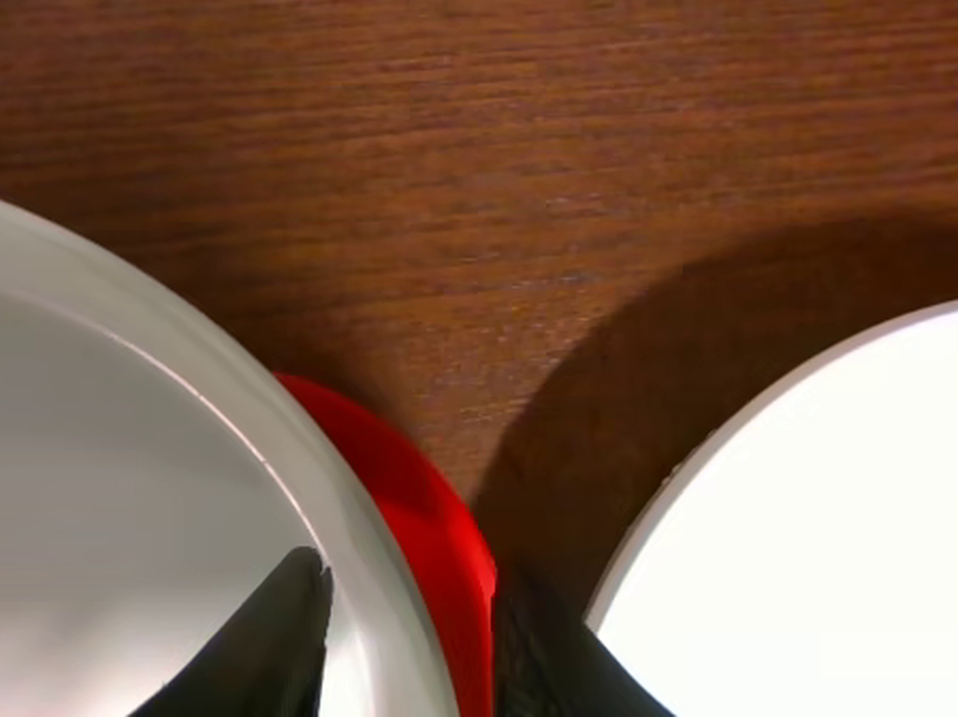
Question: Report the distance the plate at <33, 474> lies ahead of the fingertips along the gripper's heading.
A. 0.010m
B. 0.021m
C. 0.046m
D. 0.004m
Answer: B

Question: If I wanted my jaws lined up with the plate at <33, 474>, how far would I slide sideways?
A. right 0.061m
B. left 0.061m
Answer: B

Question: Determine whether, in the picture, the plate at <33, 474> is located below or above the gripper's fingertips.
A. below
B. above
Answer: B

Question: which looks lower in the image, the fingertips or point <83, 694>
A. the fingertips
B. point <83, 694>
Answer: B

